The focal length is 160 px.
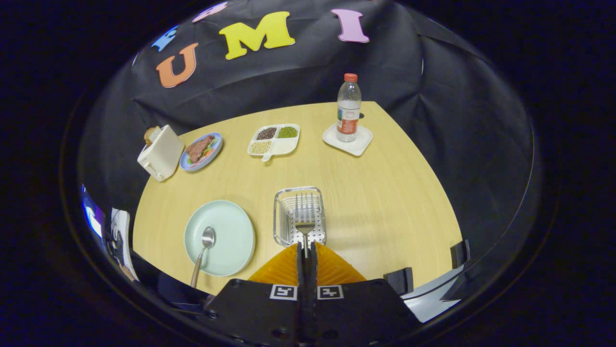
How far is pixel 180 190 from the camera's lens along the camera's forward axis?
37.8 cm

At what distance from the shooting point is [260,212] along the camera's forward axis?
1.070ft

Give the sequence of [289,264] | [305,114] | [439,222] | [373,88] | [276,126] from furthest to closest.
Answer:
[373,88] → [305,114] → [276,126] → [439,222] → [289,264]

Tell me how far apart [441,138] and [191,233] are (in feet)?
3.637

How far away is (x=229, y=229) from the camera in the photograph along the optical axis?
29.2 cm

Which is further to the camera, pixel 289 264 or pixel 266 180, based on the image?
pixel 266 180

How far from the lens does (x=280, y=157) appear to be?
1.409 ft

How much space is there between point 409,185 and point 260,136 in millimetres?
478

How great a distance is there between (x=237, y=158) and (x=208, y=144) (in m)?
0.184

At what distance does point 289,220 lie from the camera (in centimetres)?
28.1

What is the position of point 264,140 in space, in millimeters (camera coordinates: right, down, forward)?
(-150, -133, 461)

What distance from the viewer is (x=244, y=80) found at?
0.564 meters

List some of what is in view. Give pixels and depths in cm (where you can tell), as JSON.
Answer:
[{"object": "water bottle", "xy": [348, 109]}, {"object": "spoon", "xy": [207, 243], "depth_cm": 25.9}, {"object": "white toaster", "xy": [160, 153]}, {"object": "pale green plate", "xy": [231, 226], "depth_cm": 29.5}, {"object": "fork", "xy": [305, 217]}, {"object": "wire cutlery holder", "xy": [283, 226]}]

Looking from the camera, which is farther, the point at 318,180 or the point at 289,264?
the point at 318,180

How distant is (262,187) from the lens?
0.369 metres

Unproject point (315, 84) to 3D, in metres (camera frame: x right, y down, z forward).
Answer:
(0.015, -0.539, 0.657)

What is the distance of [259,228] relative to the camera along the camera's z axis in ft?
0.988

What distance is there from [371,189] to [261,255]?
0.953 ft
